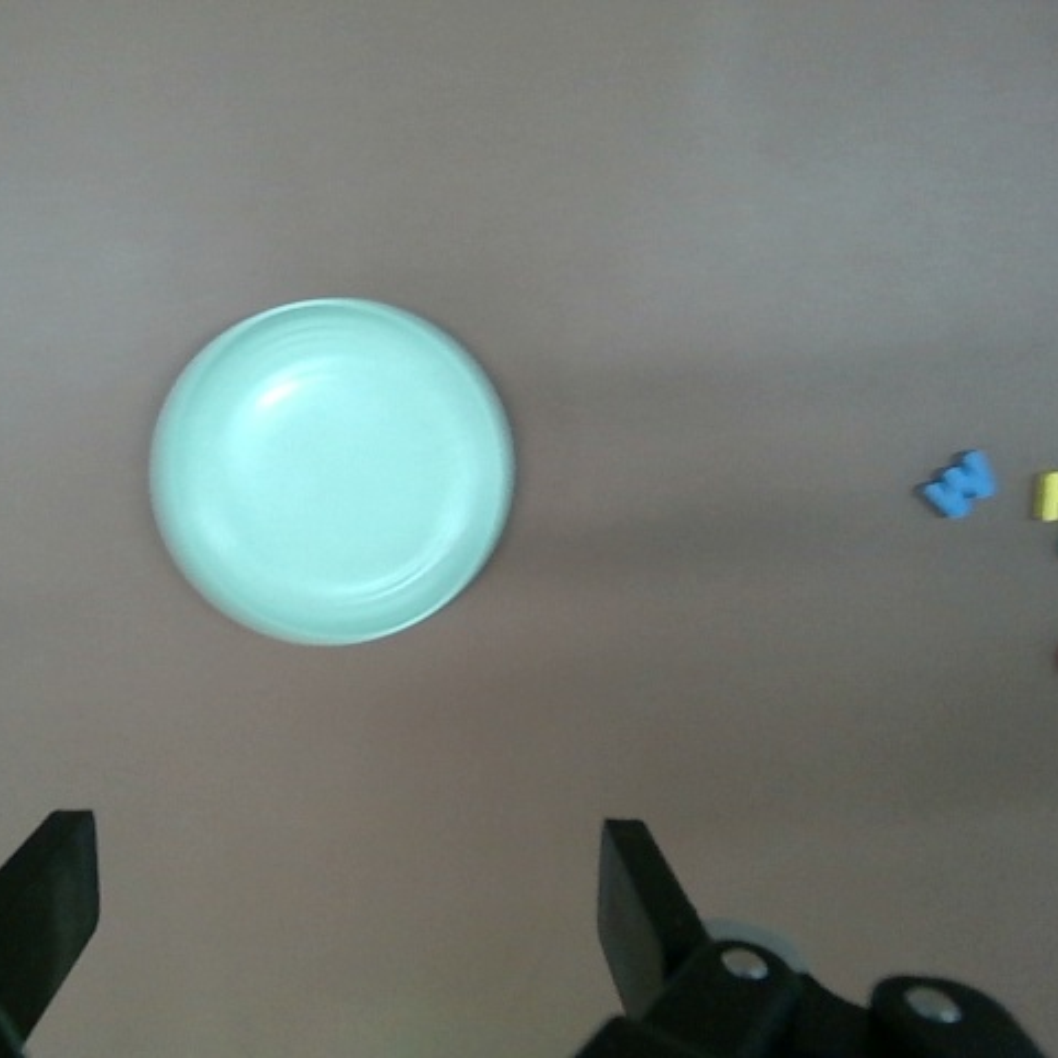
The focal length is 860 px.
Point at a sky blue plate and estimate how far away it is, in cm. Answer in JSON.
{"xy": [336, 452], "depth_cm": 50.6}
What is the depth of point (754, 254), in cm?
49.7
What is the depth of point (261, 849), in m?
0.567
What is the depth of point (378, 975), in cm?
59.5
